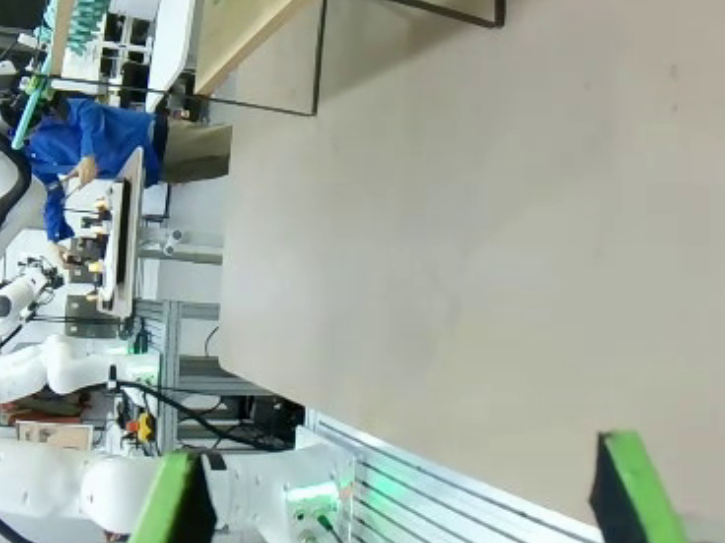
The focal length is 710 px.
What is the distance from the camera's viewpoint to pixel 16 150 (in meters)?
1.009

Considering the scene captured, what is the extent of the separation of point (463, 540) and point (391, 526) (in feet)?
0.584

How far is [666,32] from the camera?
39.1cm

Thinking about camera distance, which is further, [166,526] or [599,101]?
[599,101]

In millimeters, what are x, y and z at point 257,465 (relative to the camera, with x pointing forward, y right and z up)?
(1055, -162, -298)

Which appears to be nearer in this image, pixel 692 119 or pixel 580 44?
pixel 692 119

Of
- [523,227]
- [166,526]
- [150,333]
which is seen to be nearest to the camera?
[166,526]

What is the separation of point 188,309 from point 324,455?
62.77 inches

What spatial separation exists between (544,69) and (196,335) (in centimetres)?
231.3

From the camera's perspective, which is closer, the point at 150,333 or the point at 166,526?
the point at 166,526

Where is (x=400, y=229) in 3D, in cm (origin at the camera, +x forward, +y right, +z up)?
(68.2, 3.7, 4.1)

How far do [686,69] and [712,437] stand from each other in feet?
0.699

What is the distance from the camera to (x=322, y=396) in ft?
2.729

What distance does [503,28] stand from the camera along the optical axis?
0.547m

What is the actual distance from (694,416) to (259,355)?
0.770 m

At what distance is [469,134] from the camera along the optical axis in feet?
1.921

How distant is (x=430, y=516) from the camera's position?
84.9 centimetres

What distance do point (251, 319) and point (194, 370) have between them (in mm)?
1581

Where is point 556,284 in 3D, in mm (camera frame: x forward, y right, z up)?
(478, 134, -9)

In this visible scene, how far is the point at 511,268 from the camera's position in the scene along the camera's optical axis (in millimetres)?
525

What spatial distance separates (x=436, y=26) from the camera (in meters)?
0.645

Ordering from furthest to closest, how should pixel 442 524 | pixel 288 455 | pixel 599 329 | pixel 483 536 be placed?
pixel 288 455, pixel 442 524, pixel 483 536, pixel 599 329

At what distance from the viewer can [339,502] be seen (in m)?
1.041
